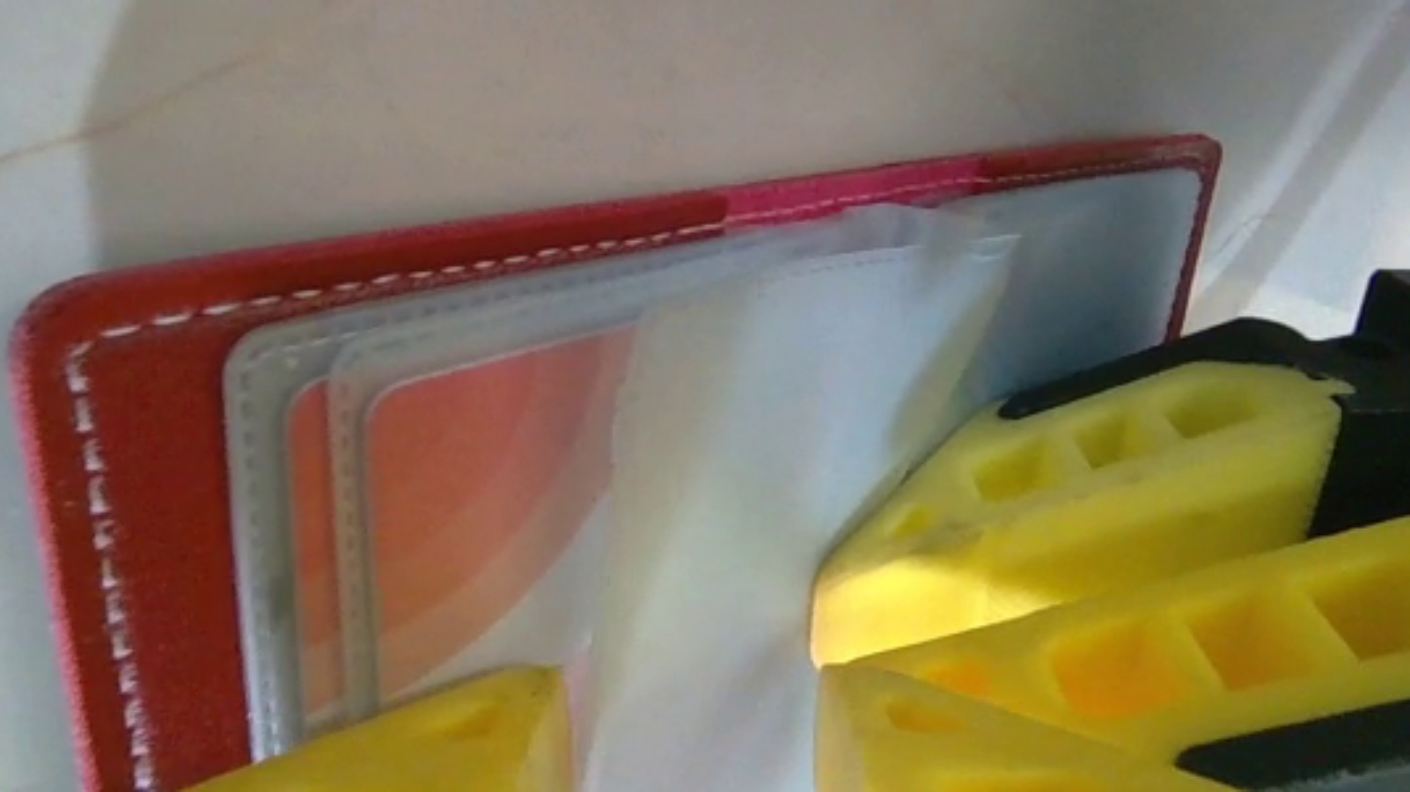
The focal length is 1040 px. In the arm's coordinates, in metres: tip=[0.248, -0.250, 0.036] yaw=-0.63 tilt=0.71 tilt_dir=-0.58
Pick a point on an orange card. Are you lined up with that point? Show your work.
Orange card: pixel (466, 495)
Spot straight below the gripper: (604, 644)
Error right in the image ≈ -0.013 m
Error up in the image ≈ 0.024 m
Image right, in the arm's axes = (cos(yaw), sin(yaw)) = (cos(-0.63), sin(-0.63)) = (0.808, -0.589)
Image up, in the arm's axes = (-sin(yaw), cos(yaw)) = (0.589, 0.808)
Move = error right × image right + error up × image up = -0.013 × (0.808, -0.589) + 0.024 × (0.589, 0.808) = (0.004, 0.027) m
Goal = tip + move = (0.248, -0.250) + (0.004, 0.027) = (0.252, -0.223) m
Distance to move = √(0.004² + 0.027²) = 0.027 m
Lined up (within 0.02 m)? 0.027 ≥ 0.02, so no
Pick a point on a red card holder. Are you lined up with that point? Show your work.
Red card holder: pixel (106, 495)
Spot straight below the gripper: (604, 644)
Error right in the image ≈ -0.038 m
Error up in the image ≈ 0.033 m
Image right, in the arm's axes = (cos(yaw), sin(yaw)) = (cos(-0.63), sin(-0.63)) = (0.808, -0.589)
Image up, in the arm's axes = (-sin(yaw), cos(yaw)) = (0.589, 0.808)
Move = error right × image right + error up × image up = -0.038 × (0.808, -0.589) + 0.033 × (0.589, 0.808) = (-0.011, 0.049) m
Goal = tip + move = (0.248, -0.250) + (-0.011, 0.049) = (0.237, -0.201) m
Distance to move = √((-0.011)² + 0.049²) = 0.050 m
Lined up (within 0.02 m)? 0.050 ≥ 0.02, so no
